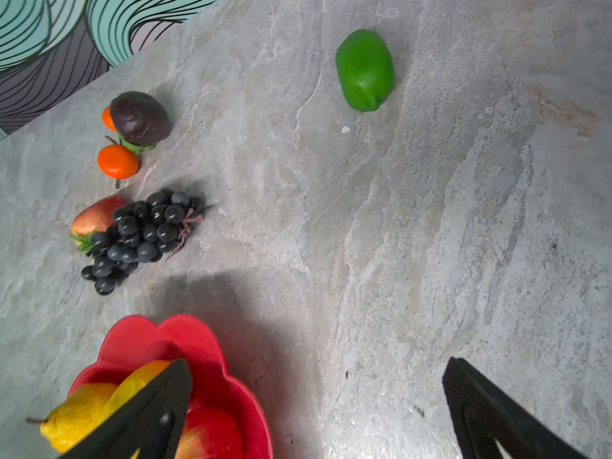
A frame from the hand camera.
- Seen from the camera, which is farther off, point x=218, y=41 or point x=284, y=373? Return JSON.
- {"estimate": "point x=218, y=41"}
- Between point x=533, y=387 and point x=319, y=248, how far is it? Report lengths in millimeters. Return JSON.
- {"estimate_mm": 182}
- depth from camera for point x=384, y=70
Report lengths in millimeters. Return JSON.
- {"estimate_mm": 208}
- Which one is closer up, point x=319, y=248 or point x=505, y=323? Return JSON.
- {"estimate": "point x=505, y=323"}
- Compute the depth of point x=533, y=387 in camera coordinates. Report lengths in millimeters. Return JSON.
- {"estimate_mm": 171}
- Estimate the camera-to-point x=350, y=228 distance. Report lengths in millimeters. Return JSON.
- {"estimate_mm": 239}
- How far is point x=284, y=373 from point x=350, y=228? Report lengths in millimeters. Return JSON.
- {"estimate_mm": 141}
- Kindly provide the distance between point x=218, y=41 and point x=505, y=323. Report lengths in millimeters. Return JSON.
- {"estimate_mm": 434}
